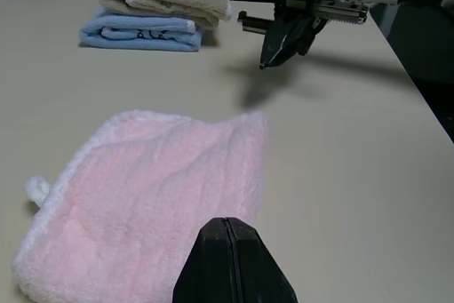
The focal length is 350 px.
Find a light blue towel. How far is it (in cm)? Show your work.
Position in the image: (108, 30)
Opposite edges: (83, 26), (200, 39)
Apparent size = √((200 − 83)² + (39 − 26)²) = 118 px
Actual size ≈ 16.2 cm
Distance from the camera = focal length × actual size ÷ apparent size = 350 × 16.2 ÷ 118 = 48.1 cm
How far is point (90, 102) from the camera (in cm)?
36.9
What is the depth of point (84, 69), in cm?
43.7
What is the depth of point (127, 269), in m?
0.194
